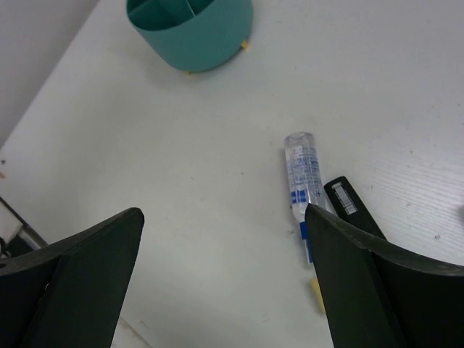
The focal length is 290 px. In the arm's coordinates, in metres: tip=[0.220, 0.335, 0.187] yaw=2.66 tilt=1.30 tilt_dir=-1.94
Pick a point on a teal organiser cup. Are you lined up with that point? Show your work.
Teal organiser cup: pixel (196, 34)
Where the gripper would land if it went straight down: (287, 253)
Gap right in the image ≈ -0.066 m
Gap up in the image ≈ 0.237 m
Image right, in the arm's axes = (cos(yaw), sin(yaw)) = (cos(2.66), sin(2.66)) = (-0.886, 0.463)
Image up, in the arm's axes = (-sin(yaw), cos(yaw)) = (-0.463, -0.886)
Move = gap right * image right + gap up * image up = -0.066 * (-0.886, 0.463) + 0.237 * (-0.463, -0.886) = (-0.051, -0.241) m
Goal = tip + move = (0.220, 0.335) + (-0.051, -0.241) = (0.169, 0.094) m
Distance to move = sqrt((-0.051)^2 + (-0.241)^2) = 0.246 m
Lined up (within 0.02 m)? 0.246 >= 0.02, so no
